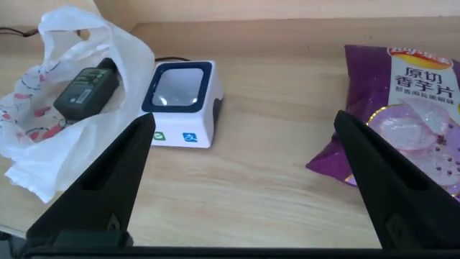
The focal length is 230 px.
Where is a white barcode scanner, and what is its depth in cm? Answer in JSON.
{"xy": [182, 104], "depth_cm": 30.1}
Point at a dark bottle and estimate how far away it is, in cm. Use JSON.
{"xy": [85, 88], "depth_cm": 39.4}
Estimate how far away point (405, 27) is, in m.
0.43
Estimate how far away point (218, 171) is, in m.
0.30
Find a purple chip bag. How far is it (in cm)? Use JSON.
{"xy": [413, 118], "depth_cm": 23.4}
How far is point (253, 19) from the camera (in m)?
0.52
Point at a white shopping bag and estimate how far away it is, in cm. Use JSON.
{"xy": [77, 152], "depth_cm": 24.8}
